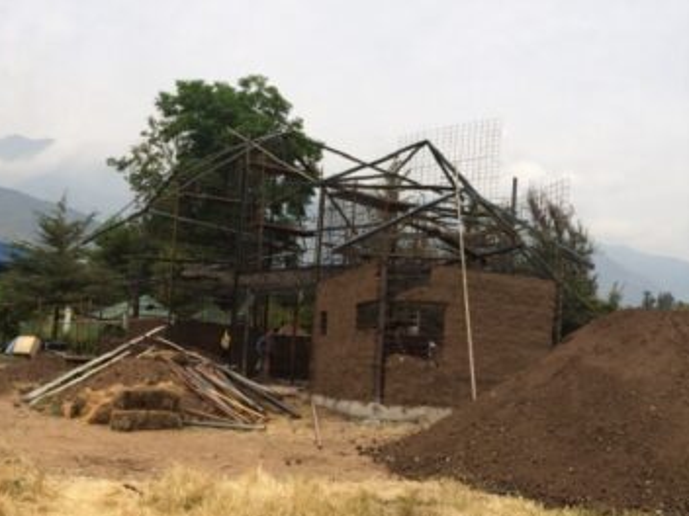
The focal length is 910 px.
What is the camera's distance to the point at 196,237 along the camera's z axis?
36.6m

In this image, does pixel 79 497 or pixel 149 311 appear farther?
pixel 149 311

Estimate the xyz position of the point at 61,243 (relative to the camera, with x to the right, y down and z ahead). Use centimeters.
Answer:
(-1126, -57, 3700)

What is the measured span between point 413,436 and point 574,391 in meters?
2.68

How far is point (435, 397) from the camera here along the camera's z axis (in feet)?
61.8

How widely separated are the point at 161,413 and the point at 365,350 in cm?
454

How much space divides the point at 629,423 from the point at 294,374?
1662 cm

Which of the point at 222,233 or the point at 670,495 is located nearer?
the point at 670,495

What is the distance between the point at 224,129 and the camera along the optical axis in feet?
136

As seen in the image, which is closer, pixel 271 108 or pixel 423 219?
pixel 423 219

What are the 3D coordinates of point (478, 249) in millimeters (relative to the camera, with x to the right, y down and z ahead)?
(3378, -218, 22810)

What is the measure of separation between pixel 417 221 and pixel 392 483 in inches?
435

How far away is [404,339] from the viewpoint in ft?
64.5

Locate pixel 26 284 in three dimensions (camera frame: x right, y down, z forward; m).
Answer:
(-12.32, 1.04, 36.02)

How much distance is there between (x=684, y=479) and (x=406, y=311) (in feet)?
32.2

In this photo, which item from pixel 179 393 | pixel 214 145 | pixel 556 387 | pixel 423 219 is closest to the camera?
pixel 556 387

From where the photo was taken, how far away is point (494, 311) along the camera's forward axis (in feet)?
63.0

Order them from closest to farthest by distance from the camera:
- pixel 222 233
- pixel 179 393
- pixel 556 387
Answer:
pixel 556 387
pixel 179 393
pixel 222 233

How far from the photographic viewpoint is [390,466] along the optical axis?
42.4ft

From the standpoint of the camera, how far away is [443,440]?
42.9 feet

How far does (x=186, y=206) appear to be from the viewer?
35653 millimetres

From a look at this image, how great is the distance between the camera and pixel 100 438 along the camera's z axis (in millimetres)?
15798

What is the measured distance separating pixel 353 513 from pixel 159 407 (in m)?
9.80
